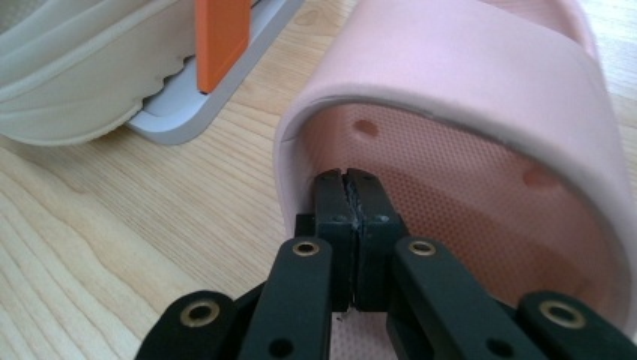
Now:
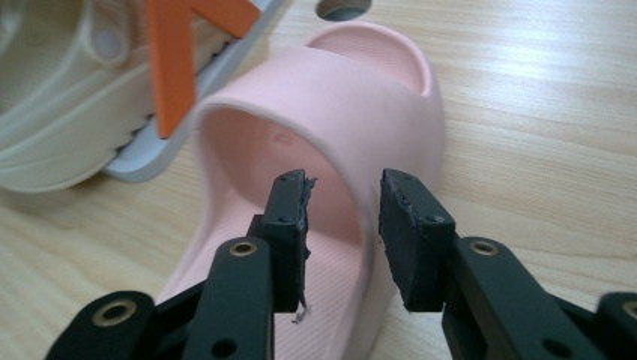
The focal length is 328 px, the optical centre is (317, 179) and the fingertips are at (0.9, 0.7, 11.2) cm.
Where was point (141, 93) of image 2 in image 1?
[181, 26]
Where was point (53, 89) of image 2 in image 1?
[62, 9]
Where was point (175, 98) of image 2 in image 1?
[223, 38]
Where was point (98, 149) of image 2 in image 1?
[122, 97]
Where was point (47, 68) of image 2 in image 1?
out of view
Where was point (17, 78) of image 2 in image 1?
out of view
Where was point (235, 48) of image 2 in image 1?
out of view
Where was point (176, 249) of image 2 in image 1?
[211, 245]
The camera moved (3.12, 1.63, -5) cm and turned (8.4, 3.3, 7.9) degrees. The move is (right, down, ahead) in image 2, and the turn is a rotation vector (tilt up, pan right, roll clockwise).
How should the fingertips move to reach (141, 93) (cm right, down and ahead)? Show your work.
Match in image 1: (181, 26)
Lens distortion: small
With the camera's turn undone = (181, 26) rotated by (-8.4, -3.3, -7.9) degrees = (150, 98)
Parallax in x = 150 - 141 = 9 px, too small to triangulate
Estimated depth: about 21.7 cm
Right of the camera = (x - centre x) * depth / focal length = (141 - 317) * 21.7 / 328 = -11.6 cm
Down from the camera = (y - centre y) * depth / focal length = (93 - 179) * 21.7 / 328 = -5.7 cm
From the fingertips = (right, down, depth) - fingertips = (-11.6, -5.7, 21.7) - (0.9, 0.7, 11.2) = (-12.5, -6.4, 10.5) cm
Between the fingers? no
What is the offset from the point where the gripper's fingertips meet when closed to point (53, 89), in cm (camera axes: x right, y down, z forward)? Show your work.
Match in image 1: (62, 9)
Lens distortion: small
With the camera's turn undone = (62, 9) rotated by (-8.4, -3.3, -7.9) degrees = (28, 96)
Parallax in x = 28 - 53 = -25 px
Pixels from centre = 28 - 317 = -289 px
Depth = (focal length * move right - pixels from centre * move ahead) / parallax = (328 * 3.12 - (-289) * (-5)) / (-25) = (1023.36 - 1445) / (-25) = -421.64 / (-25) = 16.9 cm
Right of the camera: about -13.8 cm
Down from the camera: about -4.7 cm
From the fingertips = (right, down, depth) - fingertips = (-13.8, -4.7, 16.9) - (0.9, 0.7, 11.2) = (-14.7, -5.4, 5.7) cm
Between the fingers? no
